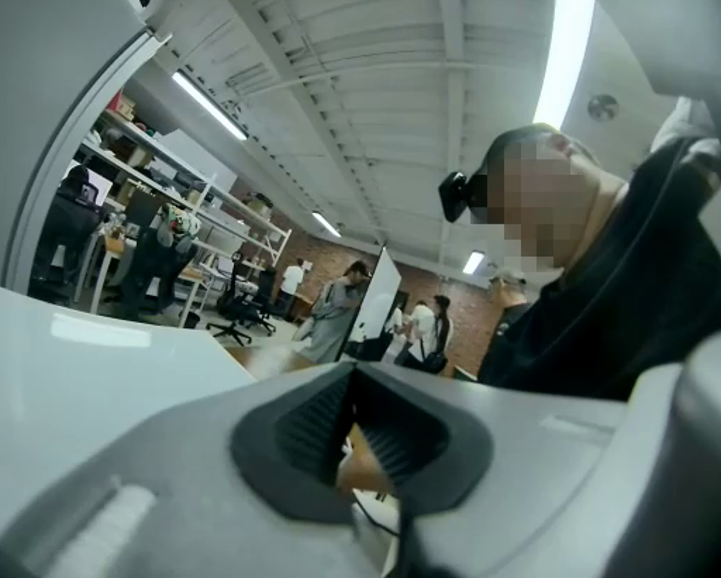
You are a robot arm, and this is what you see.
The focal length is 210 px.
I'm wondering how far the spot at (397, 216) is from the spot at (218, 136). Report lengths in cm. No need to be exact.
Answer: Roughly 318 cm in a straight line.
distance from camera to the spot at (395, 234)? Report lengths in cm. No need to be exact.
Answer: Somewhere near 438 cm.
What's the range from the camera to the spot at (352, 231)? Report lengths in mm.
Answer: About 4737 mm from the camera.
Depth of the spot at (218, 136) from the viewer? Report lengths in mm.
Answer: Roughly 2181 mm from the viewpoint.
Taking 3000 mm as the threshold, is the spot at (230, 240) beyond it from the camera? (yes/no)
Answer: yes
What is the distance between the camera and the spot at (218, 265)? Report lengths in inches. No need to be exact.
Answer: It's roughly 99 in from the lens.
